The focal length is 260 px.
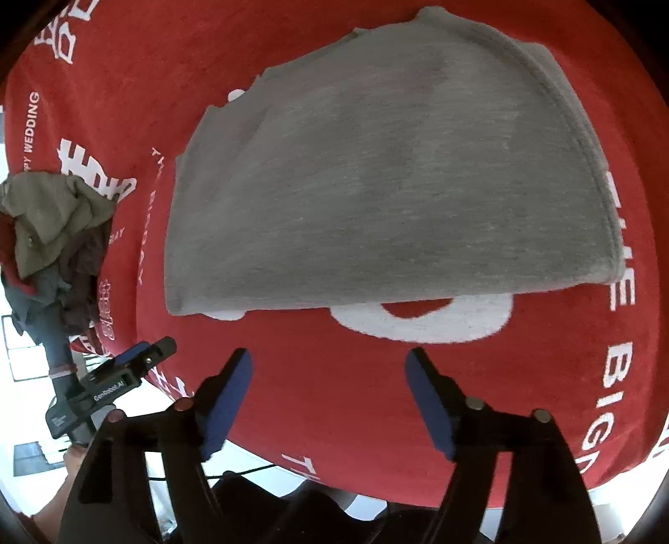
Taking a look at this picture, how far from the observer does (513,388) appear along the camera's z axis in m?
0.120

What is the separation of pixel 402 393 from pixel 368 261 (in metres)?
0.094

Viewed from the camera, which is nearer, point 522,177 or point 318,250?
point 522,177

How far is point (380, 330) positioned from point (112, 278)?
0.696 metres

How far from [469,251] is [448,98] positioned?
110 mm

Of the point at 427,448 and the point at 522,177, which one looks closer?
the point at 522,177

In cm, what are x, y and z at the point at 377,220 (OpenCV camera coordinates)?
(2.9, -3.9, 15.2)

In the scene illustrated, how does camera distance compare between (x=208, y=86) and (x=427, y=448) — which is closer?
(x=427, y=448)

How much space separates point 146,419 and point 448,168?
0.190 metres

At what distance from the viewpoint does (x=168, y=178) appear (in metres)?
0.351

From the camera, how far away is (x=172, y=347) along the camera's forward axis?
21.1 centimetres

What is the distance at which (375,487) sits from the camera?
0.181 meters

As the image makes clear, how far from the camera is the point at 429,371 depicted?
87 millimetres

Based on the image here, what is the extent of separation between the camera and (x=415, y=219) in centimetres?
14.1

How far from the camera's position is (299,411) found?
20.8 centimetres

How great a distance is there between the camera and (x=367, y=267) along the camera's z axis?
0.156m

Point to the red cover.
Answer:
(125, 104)

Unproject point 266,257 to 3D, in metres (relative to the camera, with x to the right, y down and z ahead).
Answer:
(-0.049, -0.021, 0.193)
